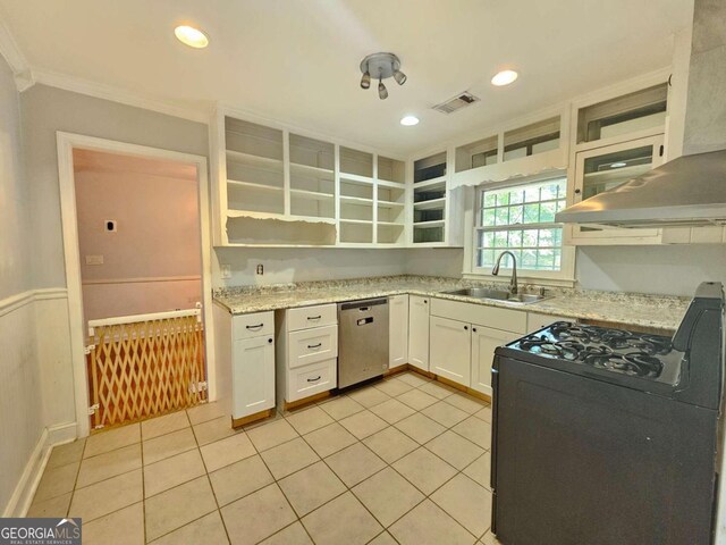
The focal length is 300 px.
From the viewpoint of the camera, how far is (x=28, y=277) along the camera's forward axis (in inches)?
74.1

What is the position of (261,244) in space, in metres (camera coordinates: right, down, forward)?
(-0.90, -0.25, 2.67)

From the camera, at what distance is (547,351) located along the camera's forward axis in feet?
4.06

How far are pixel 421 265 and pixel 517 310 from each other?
169 cm

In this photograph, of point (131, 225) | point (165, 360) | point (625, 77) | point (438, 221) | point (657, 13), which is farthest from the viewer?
point (131, 225)

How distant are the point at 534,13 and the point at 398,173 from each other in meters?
2.34

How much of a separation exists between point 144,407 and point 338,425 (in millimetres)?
1600

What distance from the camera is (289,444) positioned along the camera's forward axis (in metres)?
2.05

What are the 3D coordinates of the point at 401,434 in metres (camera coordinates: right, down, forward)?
(0.27, 1.15, 2.15)

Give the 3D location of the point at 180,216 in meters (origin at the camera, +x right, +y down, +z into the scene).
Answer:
(-2.89, -0.89, 4.81)

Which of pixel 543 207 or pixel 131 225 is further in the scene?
pixel 131 225

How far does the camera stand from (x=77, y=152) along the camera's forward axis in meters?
3.55

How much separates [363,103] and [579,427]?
2359 millimetres

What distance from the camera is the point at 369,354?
9.31 ft

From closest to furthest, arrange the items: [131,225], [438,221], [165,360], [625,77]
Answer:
[625,77], [165,360], [438,221], [131,225]

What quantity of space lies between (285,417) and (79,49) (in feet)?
8.76

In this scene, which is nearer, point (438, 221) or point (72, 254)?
point (72, 254)

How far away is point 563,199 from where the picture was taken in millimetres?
2613

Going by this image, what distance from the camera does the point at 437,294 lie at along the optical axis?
2.82 metres

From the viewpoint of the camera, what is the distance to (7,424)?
145cm

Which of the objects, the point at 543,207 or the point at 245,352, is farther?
the point at 543,207

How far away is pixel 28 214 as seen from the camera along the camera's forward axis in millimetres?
1922

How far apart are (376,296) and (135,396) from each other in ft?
7.05
